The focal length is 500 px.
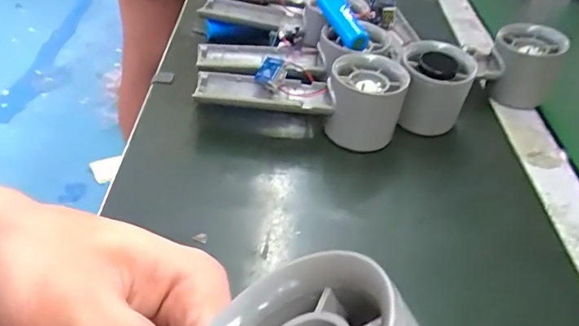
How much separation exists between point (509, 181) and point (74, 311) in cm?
32.8

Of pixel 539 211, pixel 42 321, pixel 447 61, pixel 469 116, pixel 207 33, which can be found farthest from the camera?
pixel 207 33

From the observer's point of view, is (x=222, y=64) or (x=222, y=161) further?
(x=222, y=64)

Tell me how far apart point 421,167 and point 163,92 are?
0.228 metres

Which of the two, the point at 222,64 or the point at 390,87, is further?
the point at 222,64

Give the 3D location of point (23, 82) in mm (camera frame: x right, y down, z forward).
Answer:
(-942, -285, 1756)

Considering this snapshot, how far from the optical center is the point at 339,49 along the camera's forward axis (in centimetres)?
40.0

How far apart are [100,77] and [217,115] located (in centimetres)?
142.5

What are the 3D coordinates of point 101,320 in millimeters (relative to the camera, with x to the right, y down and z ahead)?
(-50, 42, 133)

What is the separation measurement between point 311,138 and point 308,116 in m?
0.017

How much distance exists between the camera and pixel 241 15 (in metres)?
0.488

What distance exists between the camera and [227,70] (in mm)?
399

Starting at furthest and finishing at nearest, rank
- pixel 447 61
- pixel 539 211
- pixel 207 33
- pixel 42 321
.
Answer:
pixel 207 33, pixel 447 61, pixel 539 211, pixel 42 321

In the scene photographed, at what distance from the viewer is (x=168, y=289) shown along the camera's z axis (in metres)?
0.164

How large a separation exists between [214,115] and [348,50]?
0.126 meters

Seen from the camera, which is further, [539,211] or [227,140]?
[227,140]

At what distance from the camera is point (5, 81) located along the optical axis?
1.753m

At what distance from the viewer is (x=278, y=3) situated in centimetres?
49.9

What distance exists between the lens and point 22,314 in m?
0.147

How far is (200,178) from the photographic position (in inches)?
14.44

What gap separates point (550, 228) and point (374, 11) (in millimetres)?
231

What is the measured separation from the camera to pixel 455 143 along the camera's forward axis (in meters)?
0.412

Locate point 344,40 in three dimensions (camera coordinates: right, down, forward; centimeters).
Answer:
(4.5, -10.0, 41.2)
